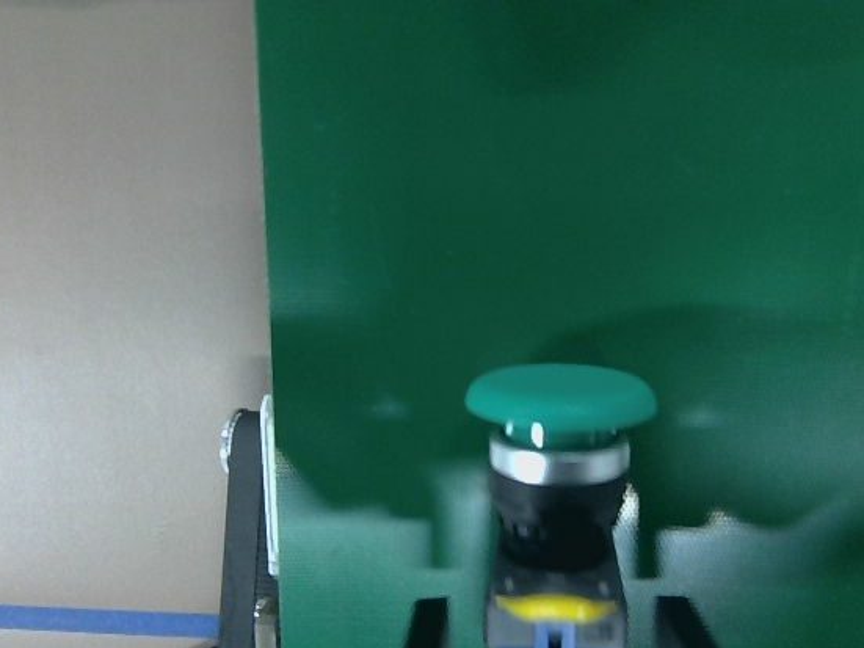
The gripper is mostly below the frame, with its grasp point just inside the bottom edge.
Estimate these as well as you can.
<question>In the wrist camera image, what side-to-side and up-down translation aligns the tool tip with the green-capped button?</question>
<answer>right: 0.2 cm and up: 5.2 cm</answer>
